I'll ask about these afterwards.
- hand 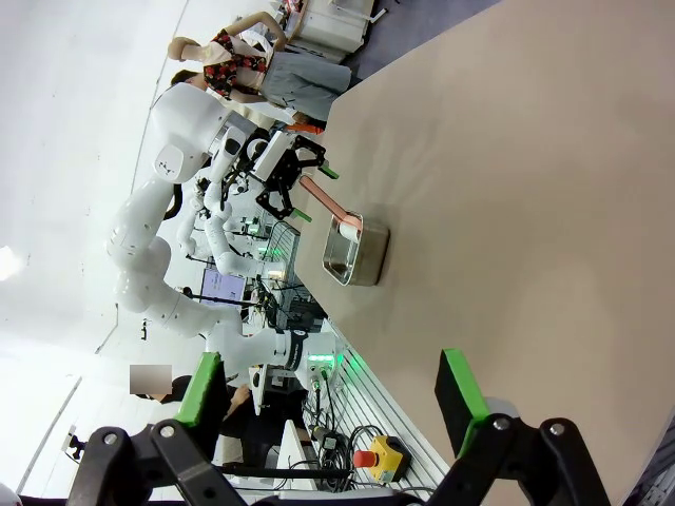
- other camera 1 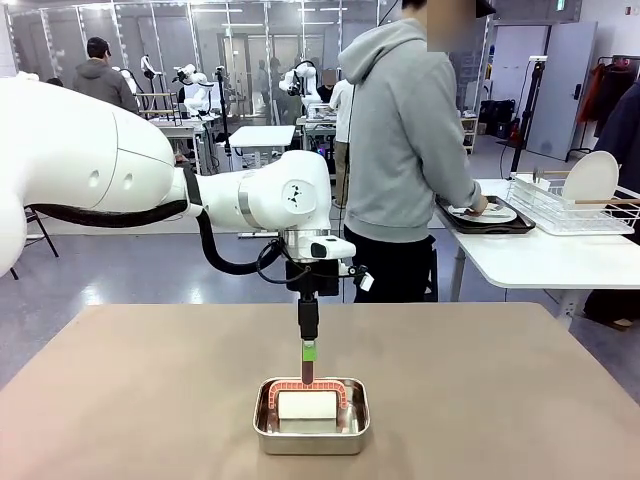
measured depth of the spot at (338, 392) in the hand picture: 1103 mm
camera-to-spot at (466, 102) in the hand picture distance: 486 mm
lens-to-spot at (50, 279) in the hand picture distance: 3619 mm
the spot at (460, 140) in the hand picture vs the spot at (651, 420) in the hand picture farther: the spot at (460, 140) in the hand picture
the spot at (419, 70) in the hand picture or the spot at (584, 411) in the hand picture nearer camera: the spot at (584, 411) in the hand picture
